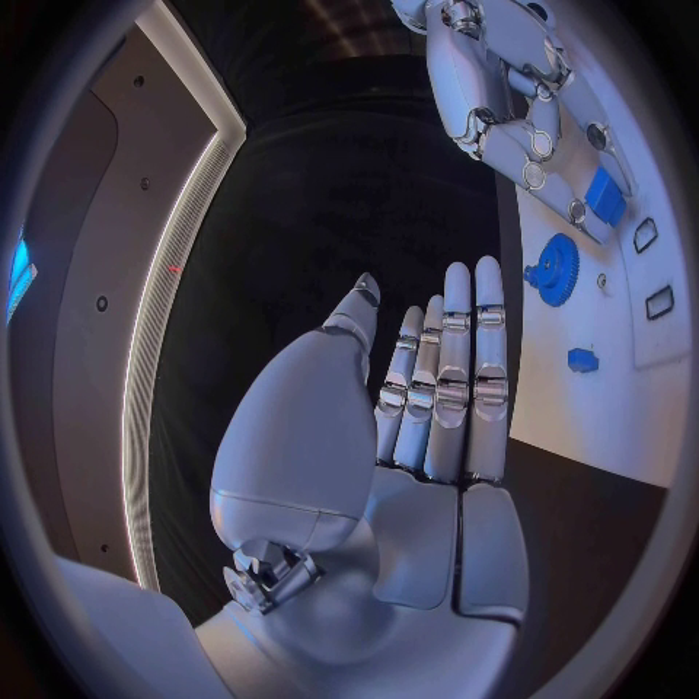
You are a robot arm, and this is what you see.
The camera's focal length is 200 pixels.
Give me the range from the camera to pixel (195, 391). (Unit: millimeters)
823 mm.
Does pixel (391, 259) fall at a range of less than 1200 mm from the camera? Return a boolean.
True
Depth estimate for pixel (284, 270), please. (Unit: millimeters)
769 mm.
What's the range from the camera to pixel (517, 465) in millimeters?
159 mm.
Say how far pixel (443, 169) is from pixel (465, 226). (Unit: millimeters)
260 mm.
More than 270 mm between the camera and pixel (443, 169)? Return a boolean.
True
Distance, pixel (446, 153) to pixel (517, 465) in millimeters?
999 mm.
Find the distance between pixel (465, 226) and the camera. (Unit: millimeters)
617 mm.
